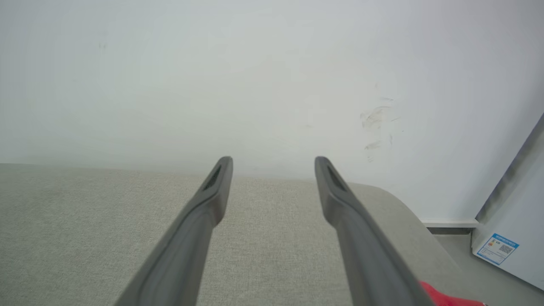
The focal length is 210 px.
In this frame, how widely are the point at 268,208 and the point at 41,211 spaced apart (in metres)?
0.371

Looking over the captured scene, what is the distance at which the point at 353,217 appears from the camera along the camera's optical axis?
0.073 metres

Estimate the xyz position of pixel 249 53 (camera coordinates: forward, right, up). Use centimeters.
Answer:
(51.5, -5.2, 24.3)

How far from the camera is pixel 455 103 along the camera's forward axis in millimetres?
567

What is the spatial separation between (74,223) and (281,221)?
12.53 inches

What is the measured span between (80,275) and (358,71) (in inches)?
25.63

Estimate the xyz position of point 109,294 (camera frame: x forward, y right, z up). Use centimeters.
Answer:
(22.1, -18.0, -16.1)

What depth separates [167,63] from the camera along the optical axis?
524mm

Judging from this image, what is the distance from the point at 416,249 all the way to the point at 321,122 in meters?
0.374

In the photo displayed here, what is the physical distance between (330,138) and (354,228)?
0.571 m

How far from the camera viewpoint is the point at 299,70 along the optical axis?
53.3cm

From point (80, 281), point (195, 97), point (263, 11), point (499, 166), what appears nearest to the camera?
point (80, 281)

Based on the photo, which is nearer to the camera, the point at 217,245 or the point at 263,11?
the point at 217,245

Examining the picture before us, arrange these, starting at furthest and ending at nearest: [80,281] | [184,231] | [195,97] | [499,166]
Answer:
[499,166], [195,97], [80,281], [184,231]

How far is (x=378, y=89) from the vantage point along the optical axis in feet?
1.820

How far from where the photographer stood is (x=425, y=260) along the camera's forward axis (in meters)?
0.304

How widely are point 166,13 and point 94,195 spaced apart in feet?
1.393

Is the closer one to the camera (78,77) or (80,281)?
(80,281)

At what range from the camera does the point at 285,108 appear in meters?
0.577

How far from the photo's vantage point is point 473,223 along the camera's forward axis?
0.767 meters

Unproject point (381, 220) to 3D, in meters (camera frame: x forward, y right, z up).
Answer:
(0.374, 0.201, -0.128)

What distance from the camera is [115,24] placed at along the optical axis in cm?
48.3

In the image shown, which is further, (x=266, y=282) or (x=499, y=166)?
(x=499, y=166)
